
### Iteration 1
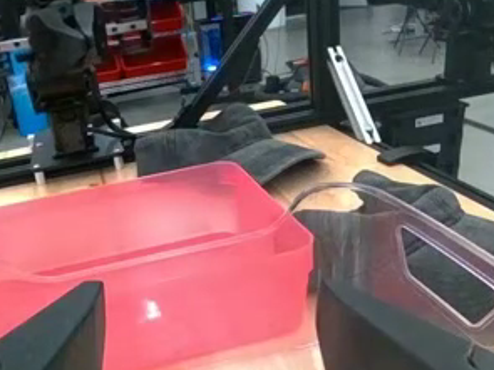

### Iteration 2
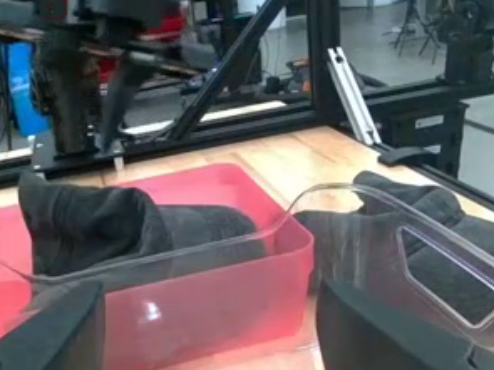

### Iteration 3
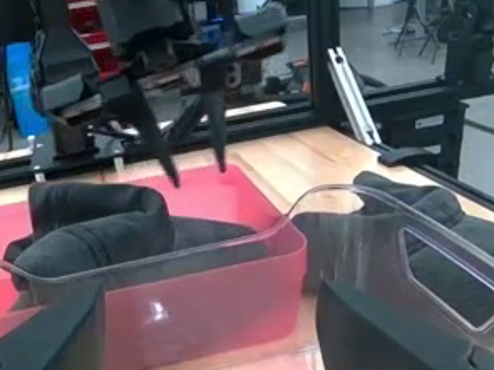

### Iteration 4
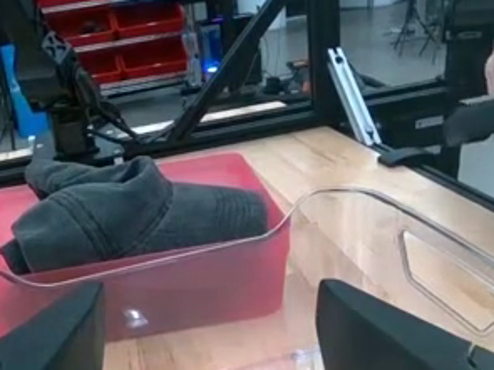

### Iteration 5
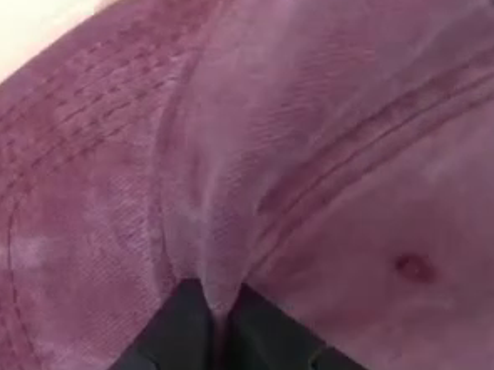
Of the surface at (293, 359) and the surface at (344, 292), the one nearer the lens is the surface at (293, 359).
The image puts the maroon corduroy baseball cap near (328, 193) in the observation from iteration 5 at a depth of 13.0 centimetres.
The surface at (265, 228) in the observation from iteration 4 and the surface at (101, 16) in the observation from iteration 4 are 357.3 centimetres apart.
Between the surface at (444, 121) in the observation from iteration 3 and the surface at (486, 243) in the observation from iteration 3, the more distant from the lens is the surface at (444, 121) in the observation from iteration 3.
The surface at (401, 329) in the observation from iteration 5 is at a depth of 13.9 centimetres.
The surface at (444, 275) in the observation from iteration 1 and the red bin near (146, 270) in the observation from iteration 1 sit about 21.9 centimetres from each other.
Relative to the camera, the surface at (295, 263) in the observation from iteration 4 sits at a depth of 48.0 centimetres.
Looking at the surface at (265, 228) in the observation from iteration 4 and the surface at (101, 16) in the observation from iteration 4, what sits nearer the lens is the surface at (265, 228) in the observation from iteration 4.
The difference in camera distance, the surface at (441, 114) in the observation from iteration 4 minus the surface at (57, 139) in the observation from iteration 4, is 12.8 centimetres.
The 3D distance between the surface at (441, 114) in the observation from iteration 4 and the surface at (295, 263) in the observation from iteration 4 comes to 44.4 centimetres.
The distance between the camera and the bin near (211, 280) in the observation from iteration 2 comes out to 35.1 centimetres.
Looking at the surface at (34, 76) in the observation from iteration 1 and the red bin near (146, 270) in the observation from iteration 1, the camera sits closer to the red bin near (146, 270) in the observation from iteration 1.
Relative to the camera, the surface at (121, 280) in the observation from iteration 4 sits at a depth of 35.7 centimetres.
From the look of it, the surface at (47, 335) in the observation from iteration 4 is 7.5 centimetres from the camera.
